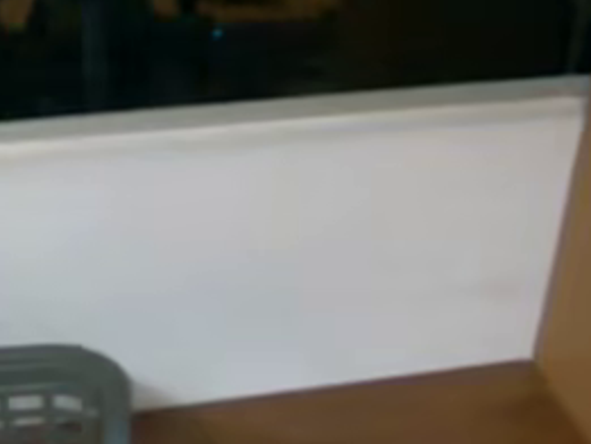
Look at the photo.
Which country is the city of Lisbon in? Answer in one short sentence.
Lisbon is in Portugal.
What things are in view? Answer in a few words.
White wall, brown surface, grey basket-like item, tan side panel
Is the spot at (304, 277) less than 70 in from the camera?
Yes
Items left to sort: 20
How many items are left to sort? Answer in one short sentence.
There are 20 items left to sort.
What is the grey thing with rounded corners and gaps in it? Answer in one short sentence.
It looks like a plastic basket.
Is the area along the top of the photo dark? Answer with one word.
Yes
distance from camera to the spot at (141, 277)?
32.5 in
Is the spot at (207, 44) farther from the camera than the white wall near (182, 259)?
Yes
